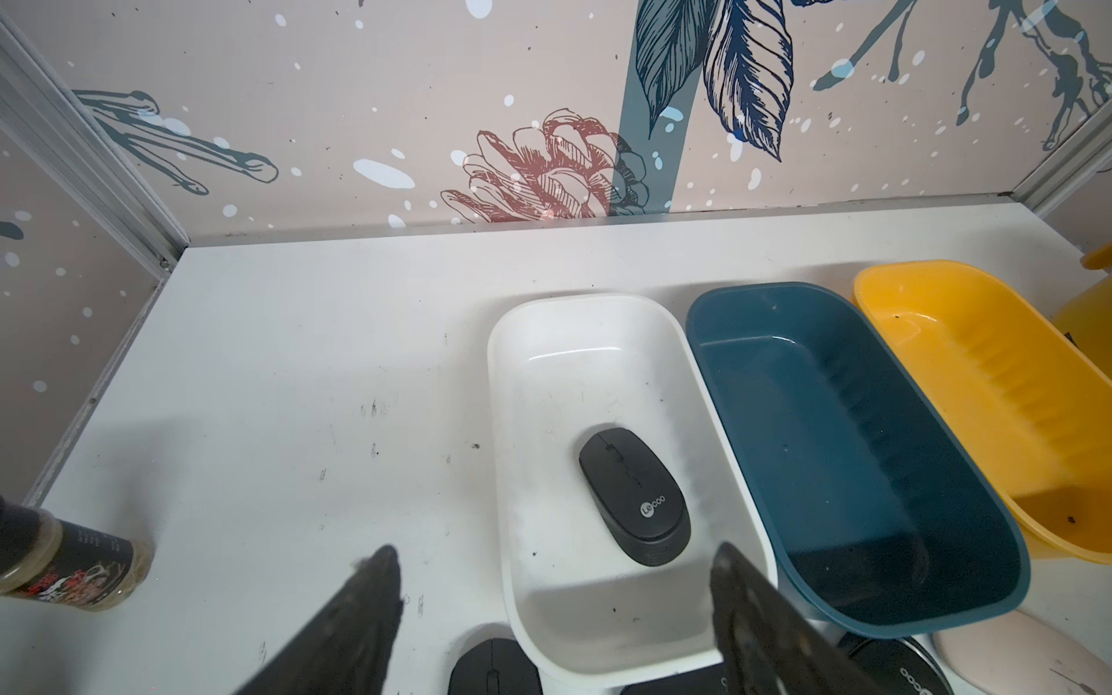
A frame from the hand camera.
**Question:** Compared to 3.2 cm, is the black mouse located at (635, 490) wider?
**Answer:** Yes

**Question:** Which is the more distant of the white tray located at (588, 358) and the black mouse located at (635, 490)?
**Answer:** white tray

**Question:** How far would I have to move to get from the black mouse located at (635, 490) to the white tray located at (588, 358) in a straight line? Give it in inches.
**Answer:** 5.1

